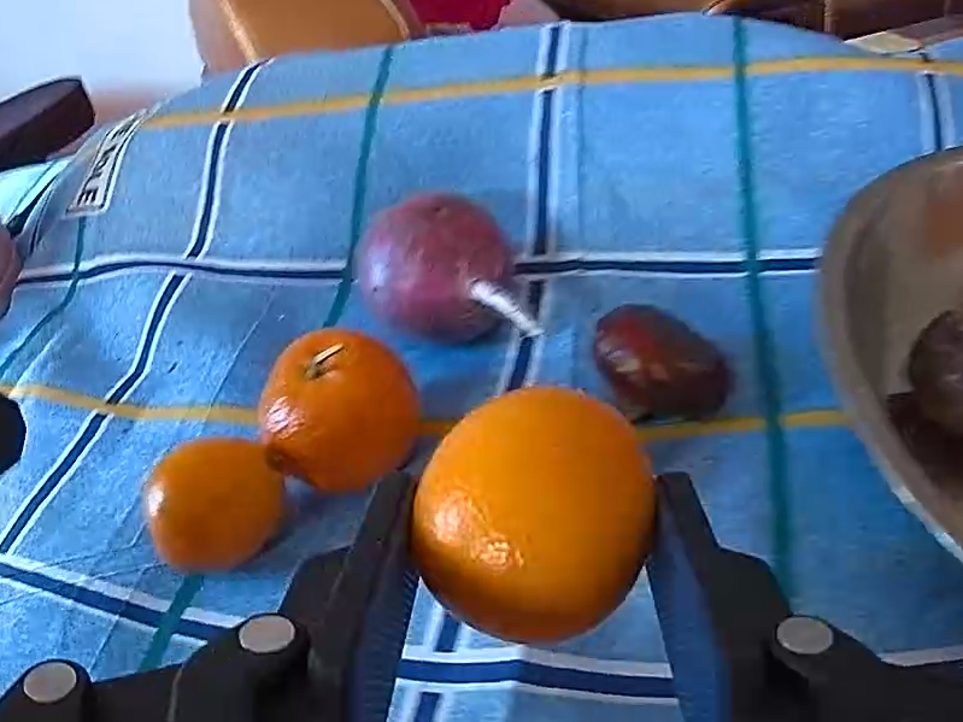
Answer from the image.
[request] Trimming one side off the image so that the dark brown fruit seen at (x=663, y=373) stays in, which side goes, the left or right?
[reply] Left
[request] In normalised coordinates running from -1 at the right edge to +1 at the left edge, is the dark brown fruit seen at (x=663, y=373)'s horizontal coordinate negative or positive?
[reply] Negative
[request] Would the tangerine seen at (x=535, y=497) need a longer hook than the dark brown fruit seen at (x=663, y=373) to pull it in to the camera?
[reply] No
